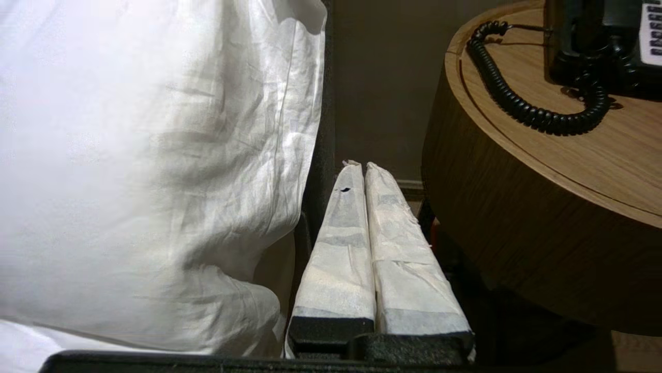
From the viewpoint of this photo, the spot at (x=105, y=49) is 22.4 centimetres away.
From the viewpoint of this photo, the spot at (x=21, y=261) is 18.0 centimetres away.
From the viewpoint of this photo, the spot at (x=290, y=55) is 31.5 centimetres away.
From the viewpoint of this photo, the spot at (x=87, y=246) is 18.4 centimetres away.
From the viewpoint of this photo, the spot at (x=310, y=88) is 32.2 centimetres away.
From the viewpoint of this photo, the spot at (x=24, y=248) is 18.0 centimetres away.
